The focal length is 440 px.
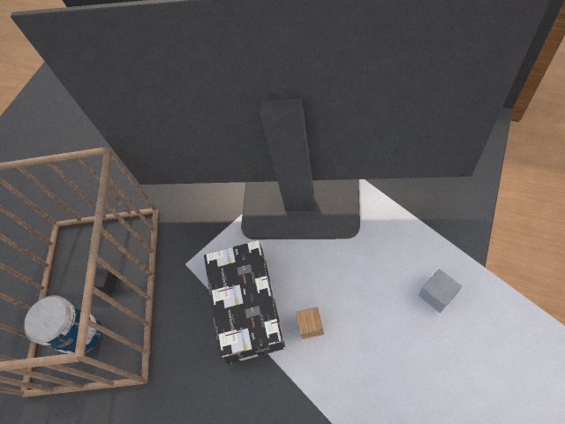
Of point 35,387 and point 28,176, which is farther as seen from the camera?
point 28,176

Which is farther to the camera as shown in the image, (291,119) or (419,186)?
(419,186)

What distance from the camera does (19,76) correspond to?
8.052ft

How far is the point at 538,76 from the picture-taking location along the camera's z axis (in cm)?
165.5

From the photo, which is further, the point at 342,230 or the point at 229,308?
the point at 342,230

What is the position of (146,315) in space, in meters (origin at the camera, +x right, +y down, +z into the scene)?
(-0.234, 0.179, 0.758)

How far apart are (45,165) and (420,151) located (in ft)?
2.596

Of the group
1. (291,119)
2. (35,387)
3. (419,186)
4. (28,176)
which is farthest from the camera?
(419,186)

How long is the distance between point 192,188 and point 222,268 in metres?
0.226

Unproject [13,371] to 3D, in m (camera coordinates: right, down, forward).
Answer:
(-0.346, 0.205, 0.565)

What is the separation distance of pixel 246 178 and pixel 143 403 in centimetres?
40.5

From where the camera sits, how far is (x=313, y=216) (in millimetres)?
810

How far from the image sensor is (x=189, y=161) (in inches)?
29.20

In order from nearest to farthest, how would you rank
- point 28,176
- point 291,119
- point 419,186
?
point 291,119, point 28,176, point 419,186

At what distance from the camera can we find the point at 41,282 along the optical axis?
830 mm

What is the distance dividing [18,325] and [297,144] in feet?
1.981

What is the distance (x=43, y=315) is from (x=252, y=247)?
0.338 meters

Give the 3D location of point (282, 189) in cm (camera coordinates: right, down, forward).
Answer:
(0.1, -3.9, 75.5)

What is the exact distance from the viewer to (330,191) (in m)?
0.832

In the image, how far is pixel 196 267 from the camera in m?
0.803

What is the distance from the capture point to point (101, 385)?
711 millimetres

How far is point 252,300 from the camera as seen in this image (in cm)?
69.8

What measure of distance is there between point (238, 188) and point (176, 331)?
295 mm
